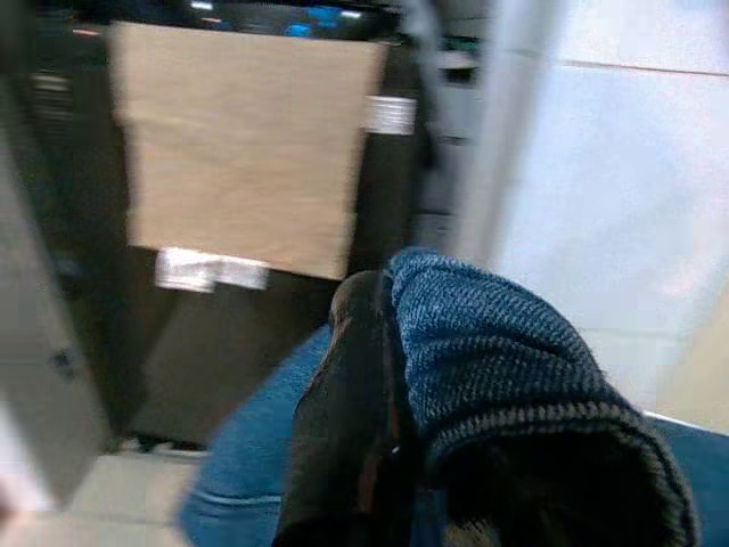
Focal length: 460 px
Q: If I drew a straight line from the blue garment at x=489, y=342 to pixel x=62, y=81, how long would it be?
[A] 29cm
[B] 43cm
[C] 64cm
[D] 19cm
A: [C] 64cm
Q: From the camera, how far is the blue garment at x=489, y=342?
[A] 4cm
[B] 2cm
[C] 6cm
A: [C] 6cm
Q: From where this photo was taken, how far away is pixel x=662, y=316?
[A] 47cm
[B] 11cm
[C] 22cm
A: [A] 47cm
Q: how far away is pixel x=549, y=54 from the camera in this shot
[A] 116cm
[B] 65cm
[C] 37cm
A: [C] 37cm
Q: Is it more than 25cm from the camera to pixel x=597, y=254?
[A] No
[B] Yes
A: [B] Yes
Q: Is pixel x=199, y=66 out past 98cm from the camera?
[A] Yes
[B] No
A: [B] No
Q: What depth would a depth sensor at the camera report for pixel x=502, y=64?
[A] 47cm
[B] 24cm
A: [A] 47cm
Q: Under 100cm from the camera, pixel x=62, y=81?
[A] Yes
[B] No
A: [A] Yes
